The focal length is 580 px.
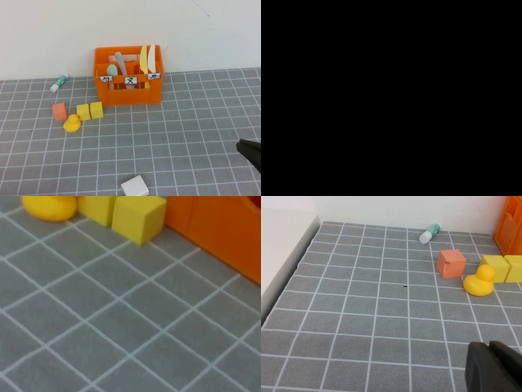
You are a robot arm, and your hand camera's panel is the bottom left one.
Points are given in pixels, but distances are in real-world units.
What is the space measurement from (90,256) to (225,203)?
12.3 cm

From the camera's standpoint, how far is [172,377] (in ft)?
1.35

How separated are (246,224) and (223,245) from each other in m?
0.04

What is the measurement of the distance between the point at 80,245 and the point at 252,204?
15.1 cm

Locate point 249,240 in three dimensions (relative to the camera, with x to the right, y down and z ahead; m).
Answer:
(0.098, -0.045, 0.474)

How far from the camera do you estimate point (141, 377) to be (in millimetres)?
407

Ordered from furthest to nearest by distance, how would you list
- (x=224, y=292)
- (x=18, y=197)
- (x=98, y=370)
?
(x=18, y=197) → (x=224, y=292) → (x=98, y=370)

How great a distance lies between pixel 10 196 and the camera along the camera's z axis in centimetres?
57.6

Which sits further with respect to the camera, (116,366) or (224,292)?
(224,292)

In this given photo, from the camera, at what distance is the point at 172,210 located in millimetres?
525

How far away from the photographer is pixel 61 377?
1.318ft

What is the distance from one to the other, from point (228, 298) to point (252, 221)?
6.7cm

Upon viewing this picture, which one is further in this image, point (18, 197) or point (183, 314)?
point (18, 197)

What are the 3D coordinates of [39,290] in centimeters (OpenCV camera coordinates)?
(-7.0, -0.3, 46.1)

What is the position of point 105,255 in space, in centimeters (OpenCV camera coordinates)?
(-2.1, -3.3, 49.8)

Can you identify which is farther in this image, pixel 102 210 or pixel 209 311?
pixel 102 210

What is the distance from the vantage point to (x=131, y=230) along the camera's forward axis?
0.53 meters

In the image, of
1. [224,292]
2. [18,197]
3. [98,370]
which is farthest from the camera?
[18,197]

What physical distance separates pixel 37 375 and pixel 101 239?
157 millimetres

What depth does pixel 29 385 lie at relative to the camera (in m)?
0.39

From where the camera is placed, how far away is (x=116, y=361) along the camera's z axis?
0.41 meters

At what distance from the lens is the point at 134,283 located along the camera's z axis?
477 millimetres

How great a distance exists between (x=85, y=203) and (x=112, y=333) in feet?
0.54
